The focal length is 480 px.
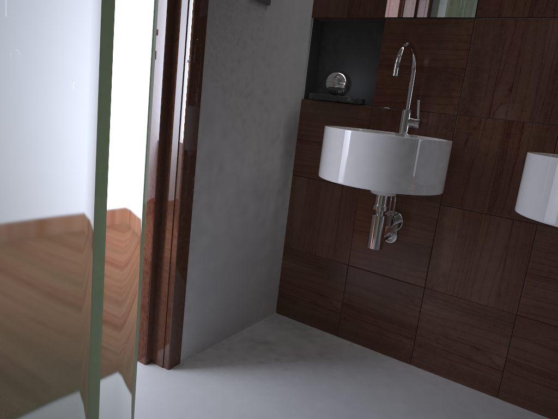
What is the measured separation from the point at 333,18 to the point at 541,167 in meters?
1.04

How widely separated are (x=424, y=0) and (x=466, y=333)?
1.18 metres

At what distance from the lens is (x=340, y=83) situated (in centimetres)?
184

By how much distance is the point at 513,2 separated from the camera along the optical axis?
1.54 meters

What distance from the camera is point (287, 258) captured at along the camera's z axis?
6.97 ft

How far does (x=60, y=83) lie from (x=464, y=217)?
1.59 meters

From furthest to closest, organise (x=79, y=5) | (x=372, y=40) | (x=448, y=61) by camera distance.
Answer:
1. (x=372, y=40)
2. (x=448, y=61)
3. (x=79, y=5)

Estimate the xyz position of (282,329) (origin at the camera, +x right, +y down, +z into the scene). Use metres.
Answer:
(0.01, 0.51, 2.04)

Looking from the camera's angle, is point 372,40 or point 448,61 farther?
point 372,40

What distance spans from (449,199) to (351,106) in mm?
513

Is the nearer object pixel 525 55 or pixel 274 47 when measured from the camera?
pixel 525 55

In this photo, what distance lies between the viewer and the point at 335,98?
5.92 feet

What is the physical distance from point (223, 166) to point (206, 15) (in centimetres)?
48

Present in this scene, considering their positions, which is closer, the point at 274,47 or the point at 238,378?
the point at 238,378

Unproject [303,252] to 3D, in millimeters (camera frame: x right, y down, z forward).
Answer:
(104, 184, 2075)

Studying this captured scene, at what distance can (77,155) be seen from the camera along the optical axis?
1.13 feet

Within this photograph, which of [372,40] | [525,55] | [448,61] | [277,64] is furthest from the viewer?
[372,40]

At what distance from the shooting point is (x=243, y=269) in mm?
1903

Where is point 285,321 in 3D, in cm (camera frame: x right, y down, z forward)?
(3, 49, 212)

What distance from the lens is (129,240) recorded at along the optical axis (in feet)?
1.32

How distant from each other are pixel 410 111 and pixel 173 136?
82 cm

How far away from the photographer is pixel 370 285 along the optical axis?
1.92 metres

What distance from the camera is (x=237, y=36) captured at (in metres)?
1.58
